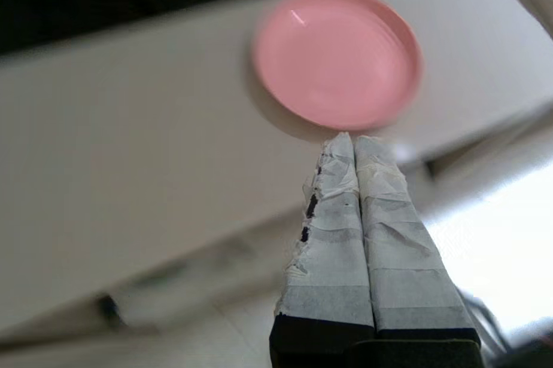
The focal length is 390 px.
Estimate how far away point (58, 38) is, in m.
0.428
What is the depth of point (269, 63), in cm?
44.9
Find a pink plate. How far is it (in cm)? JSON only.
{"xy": [337, 53], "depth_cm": 47.9}
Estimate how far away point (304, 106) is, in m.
0.443
